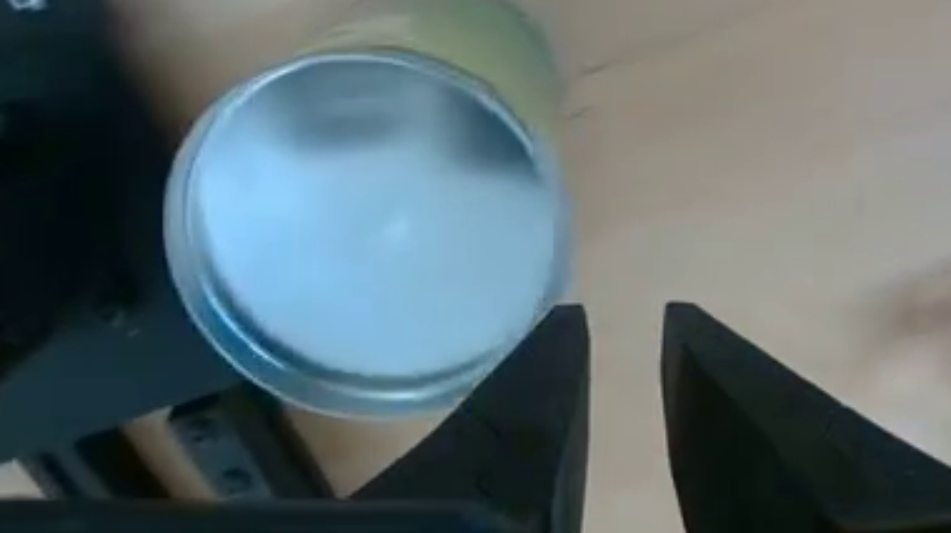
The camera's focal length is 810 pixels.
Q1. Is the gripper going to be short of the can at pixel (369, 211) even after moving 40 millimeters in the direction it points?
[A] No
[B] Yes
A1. A

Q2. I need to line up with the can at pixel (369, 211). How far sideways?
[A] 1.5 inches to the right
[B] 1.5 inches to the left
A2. B

